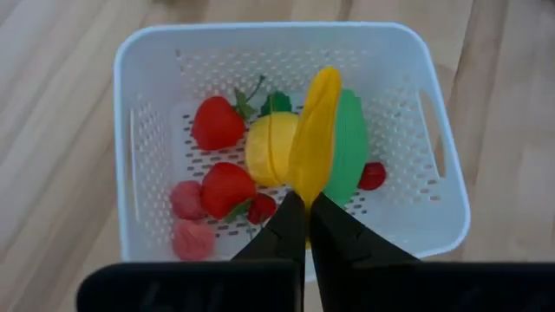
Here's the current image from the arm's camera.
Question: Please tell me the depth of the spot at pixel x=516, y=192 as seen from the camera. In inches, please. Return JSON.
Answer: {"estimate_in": 11}

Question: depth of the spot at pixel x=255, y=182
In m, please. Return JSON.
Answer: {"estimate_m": 0.22}

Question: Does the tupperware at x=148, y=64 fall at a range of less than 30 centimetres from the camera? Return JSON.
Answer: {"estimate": true}

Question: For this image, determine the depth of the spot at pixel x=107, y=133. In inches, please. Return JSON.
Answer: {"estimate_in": 9}

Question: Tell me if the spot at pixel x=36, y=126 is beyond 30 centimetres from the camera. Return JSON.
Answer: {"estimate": false}

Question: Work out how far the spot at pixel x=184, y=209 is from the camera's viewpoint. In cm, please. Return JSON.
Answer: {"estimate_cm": 21}

